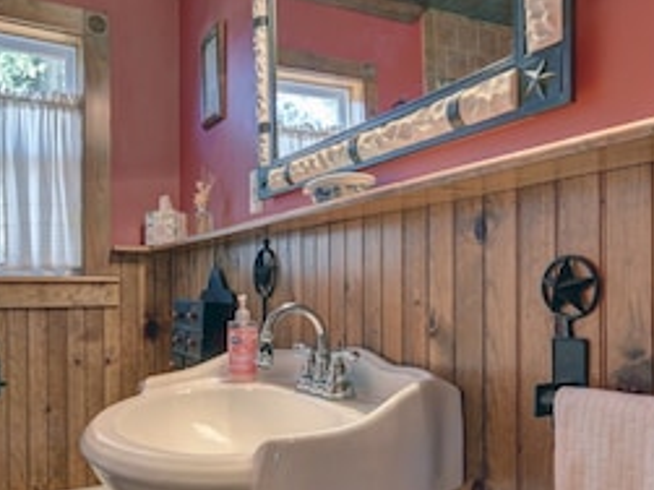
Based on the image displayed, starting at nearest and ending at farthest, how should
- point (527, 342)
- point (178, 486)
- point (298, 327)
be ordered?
point (178, 486), point (527, 342), point (298, 327)

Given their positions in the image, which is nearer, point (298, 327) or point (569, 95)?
point (569, 95)

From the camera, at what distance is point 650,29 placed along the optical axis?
787 millimetres

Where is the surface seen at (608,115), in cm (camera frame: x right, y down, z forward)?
(36, -16, 82)

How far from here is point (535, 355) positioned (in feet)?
2.75

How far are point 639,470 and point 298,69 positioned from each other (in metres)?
1.18

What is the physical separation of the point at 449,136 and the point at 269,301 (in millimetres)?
650

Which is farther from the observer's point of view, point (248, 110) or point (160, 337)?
point (160, 337)

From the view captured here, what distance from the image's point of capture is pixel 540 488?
812 mm

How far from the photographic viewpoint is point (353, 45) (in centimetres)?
135

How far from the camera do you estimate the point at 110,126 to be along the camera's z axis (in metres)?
2.08

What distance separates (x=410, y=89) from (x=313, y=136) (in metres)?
0.36

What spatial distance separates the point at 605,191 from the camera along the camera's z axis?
78 centimetres

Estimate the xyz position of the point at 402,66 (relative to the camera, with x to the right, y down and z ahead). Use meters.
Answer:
(0.13, -0.33, 1.17)

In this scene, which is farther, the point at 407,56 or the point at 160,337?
the point at 160,337

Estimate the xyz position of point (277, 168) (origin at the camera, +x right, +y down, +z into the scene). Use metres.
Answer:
(-0.14, -0.19, 1.55)

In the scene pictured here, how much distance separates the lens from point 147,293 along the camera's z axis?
2.10 m

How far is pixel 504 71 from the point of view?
3.10ft

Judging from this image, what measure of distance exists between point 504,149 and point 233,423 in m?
0.73

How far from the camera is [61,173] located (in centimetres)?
197

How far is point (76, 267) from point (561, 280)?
5.51 feet

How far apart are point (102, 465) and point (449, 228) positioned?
25.5 inches

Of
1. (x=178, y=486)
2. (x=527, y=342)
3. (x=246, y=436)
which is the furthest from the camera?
(x=246, y=436)
